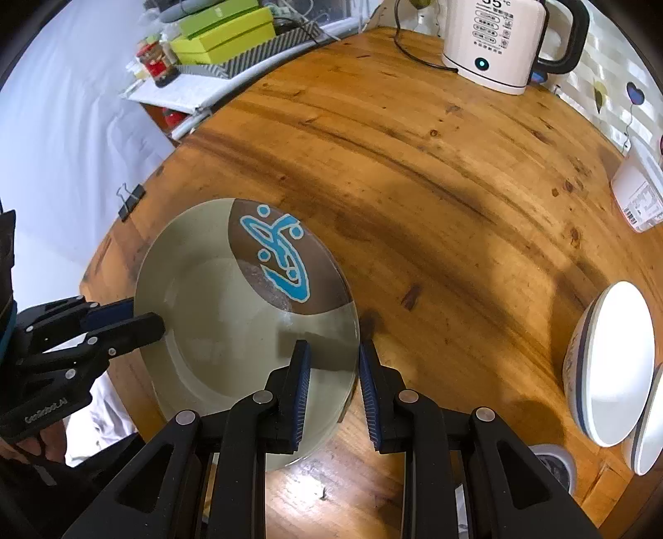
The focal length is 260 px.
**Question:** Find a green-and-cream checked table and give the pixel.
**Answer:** green-and-cream checked table not found

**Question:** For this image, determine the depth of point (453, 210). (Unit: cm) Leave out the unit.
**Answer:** 17.9

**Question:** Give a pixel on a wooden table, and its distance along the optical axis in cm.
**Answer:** (435, 174), 19.1 centimetres

